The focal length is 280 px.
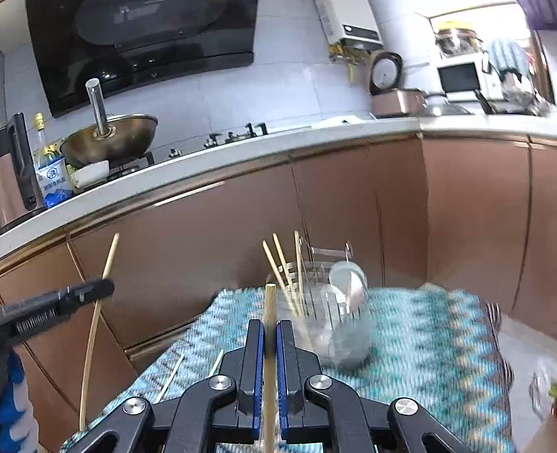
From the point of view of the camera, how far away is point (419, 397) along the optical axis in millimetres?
272

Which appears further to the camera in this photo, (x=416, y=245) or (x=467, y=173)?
(x=416, y=245)

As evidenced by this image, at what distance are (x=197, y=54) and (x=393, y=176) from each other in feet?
2.95

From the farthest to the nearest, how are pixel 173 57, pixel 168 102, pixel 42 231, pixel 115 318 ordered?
pixel 168 102 > pixel 173 57 > pixel 115 318 > pixel 42 231

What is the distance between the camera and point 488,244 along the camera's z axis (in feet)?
2.61

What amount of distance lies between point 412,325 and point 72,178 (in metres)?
0.81

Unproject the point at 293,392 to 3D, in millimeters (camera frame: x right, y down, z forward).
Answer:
(5, 46, 68)

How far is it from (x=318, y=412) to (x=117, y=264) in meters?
0.60

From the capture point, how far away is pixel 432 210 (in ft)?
3.29

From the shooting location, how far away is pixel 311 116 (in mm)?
1345

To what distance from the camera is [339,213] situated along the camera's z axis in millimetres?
802

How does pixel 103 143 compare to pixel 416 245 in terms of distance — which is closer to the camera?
pixel 103 143

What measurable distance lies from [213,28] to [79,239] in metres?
0.93

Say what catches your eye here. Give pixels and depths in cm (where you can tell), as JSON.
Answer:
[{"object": "zigzag cloth", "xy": [433, 346], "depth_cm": 34.6}, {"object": "wire utensil basket", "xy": [324, 310]}]

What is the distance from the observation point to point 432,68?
1205 millimetres

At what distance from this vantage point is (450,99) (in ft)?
3.85

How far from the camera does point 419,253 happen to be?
105.3 centimetres

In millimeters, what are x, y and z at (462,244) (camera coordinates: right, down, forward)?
(719, 48, 905)
